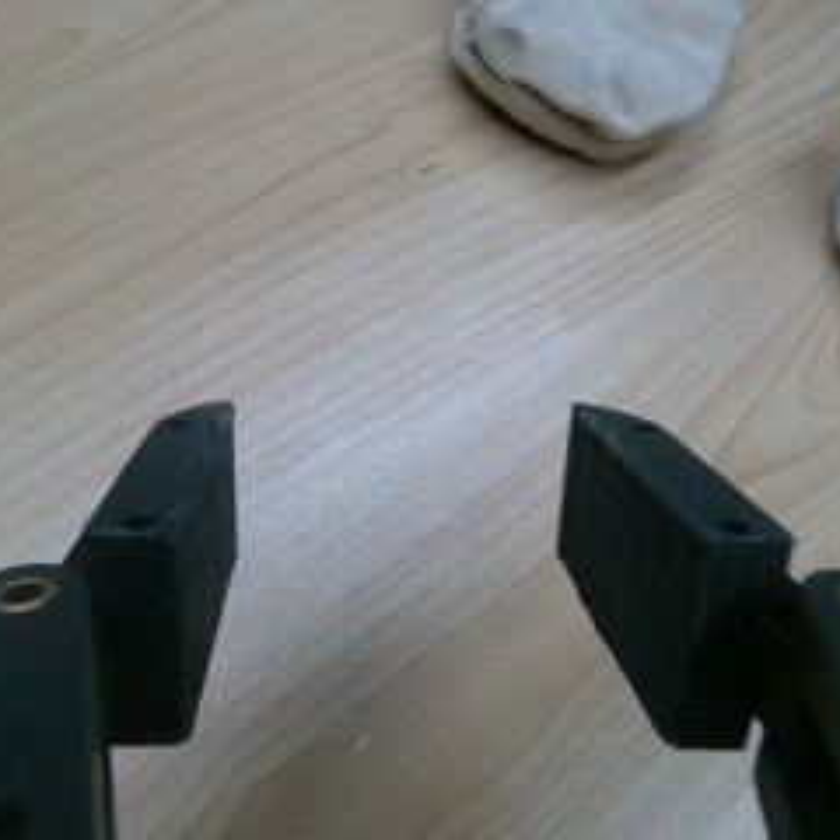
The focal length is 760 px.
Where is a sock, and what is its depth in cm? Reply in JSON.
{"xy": [600, 68], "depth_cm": 19.3}
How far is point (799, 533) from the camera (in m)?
0.15
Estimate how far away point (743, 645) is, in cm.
7.3
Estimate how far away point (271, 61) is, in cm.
23.2
